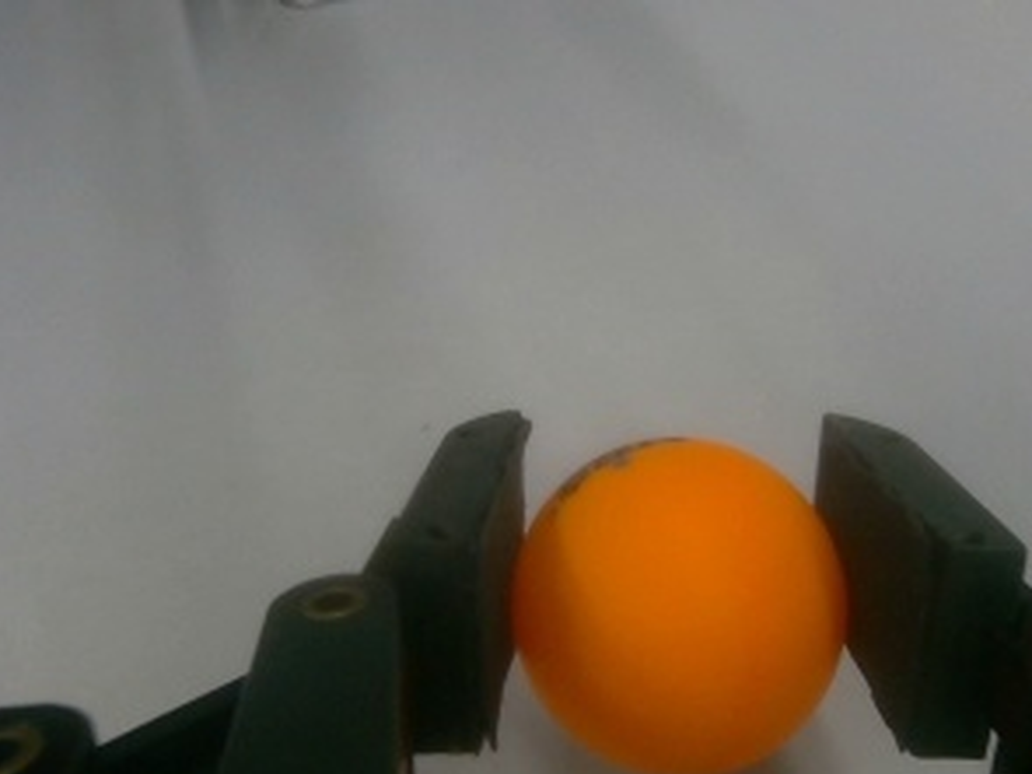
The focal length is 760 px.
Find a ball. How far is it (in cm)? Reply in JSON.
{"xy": [683, 597], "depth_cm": 6.6}
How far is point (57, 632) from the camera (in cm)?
13.1
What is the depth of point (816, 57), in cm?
20.0
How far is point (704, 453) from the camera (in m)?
0.077
